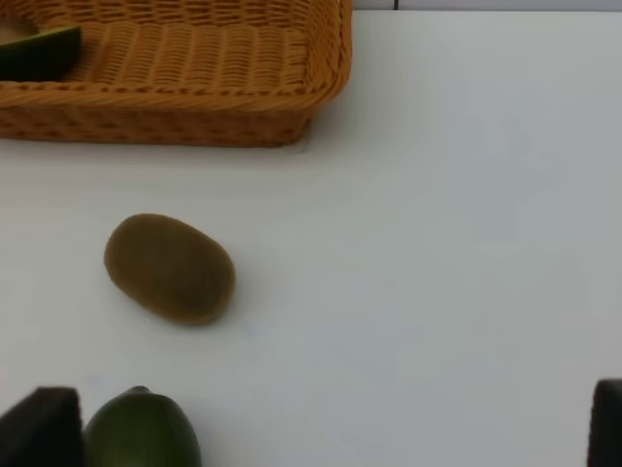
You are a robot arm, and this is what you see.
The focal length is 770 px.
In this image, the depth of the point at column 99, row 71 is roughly 606 millimeters.
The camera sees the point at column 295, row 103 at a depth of 486 millimeters.
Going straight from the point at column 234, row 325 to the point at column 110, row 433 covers 123 millimeters.
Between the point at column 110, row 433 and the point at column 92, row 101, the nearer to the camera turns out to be the point at column 110, row 433.
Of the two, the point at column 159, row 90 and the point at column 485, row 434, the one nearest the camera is the point at column 485, row 434.
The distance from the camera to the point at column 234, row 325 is 451 millimeters.
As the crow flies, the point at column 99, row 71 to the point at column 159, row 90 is 146 millimeters.
